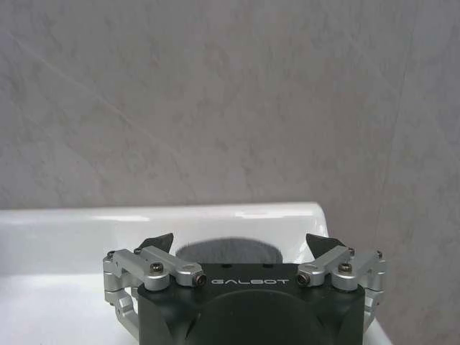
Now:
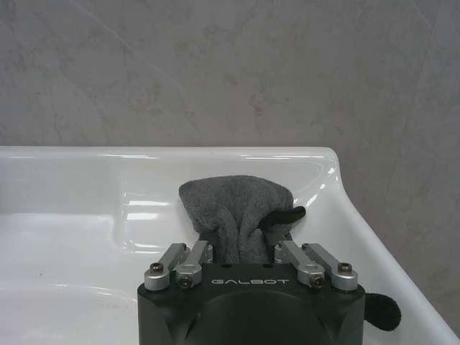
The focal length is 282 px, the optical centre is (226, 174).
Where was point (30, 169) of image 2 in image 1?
[32, 233]
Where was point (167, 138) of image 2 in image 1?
[163, 198]
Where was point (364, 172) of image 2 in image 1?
[350, 222]
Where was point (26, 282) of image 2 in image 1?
out of view
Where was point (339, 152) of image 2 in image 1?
[325, 207]
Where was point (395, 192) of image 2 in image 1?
[381, 239]
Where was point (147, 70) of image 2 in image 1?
[145, 139]
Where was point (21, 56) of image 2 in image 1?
[27, 130]
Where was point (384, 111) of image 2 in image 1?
[365, 167]
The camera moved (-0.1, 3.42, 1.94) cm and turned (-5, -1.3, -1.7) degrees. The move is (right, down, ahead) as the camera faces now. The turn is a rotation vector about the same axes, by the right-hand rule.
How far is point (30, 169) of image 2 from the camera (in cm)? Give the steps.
In image 1: (32, 233)
Lens distortion: small
With the camera's turn undone = (32, 233) rotated by (5, 1.3, 1.7) degrees = (43, 202)
Disparity in y = 202 - 169 = 33 px
Pixels from centre = 202 - 174 = 28 px
Depth = (focal length * move down - pixels from centre * move ahead) / disparity = (282 * 3.42 - 28 * 1.94) / 33 = (964.44 - 54.32) / 33 = 910.12 / 33 = 27.6 cm
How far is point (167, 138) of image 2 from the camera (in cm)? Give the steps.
In image 1: (163, 198)
Lens distortion: small
With the camera's turn undone = (163, 198) rotated by (5, 1.3, 1.7) degrees = (170, 172)
Disparity in y = 172 - 138 = 34 px
Pixels from centre = 172 - 174 = -2 px
Depth = (focal length * move down - pixels from centre * move ahead) / disparity = (282 * 3.42 - (-2) * 1.94) / 34 = (964.44 - (-3.88)) / 34 = 968.32 / 34 = 28.5 cm
